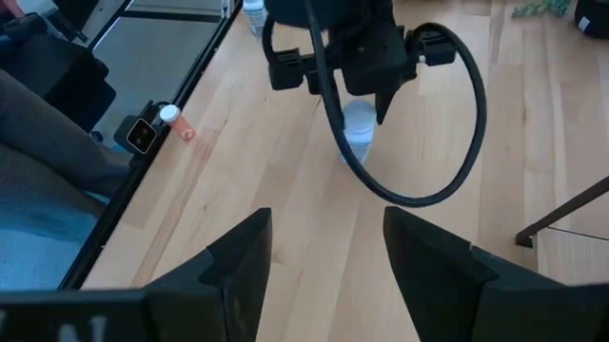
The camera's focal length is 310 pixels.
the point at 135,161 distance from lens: 48.6 cm.
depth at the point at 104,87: 113.9 cm.
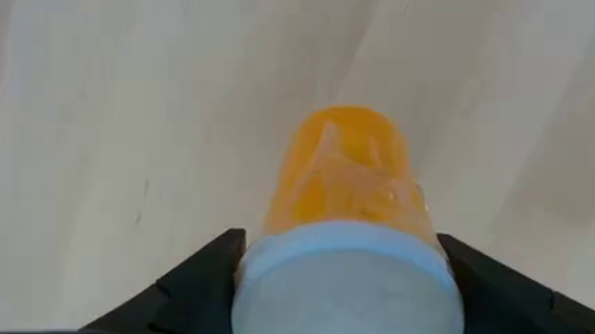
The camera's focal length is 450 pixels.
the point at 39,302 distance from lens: 22.0 cm.
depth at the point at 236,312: 8.0 cm.
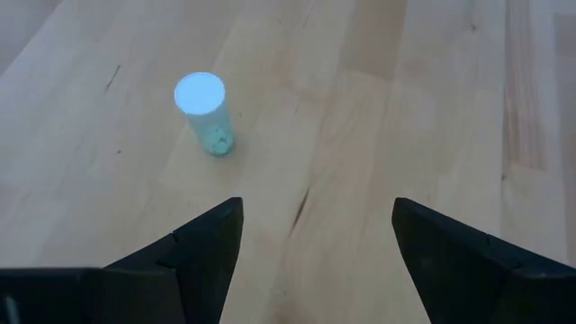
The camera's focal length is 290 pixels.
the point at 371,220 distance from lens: 19.7 cm.
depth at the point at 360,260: 18.8 cm.
